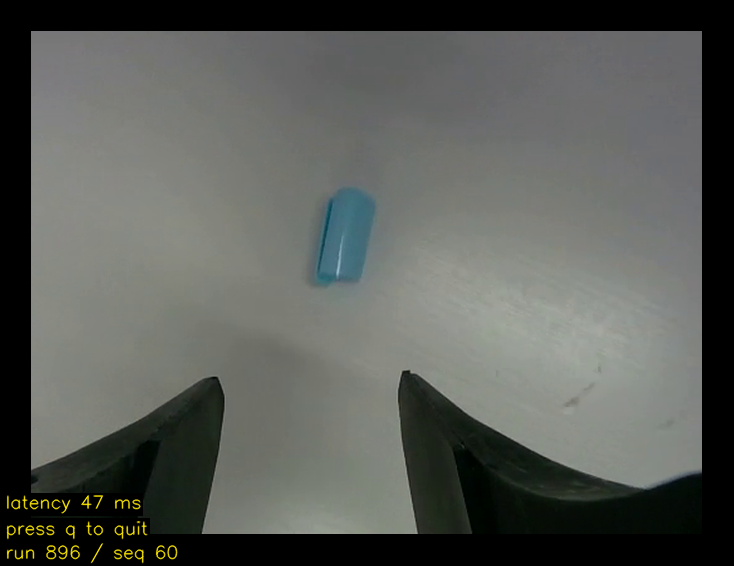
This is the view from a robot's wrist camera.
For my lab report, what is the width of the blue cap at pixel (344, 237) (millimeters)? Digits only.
22
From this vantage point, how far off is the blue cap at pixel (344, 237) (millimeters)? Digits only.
220
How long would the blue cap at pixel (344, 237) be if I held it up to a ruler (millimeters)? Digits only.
43
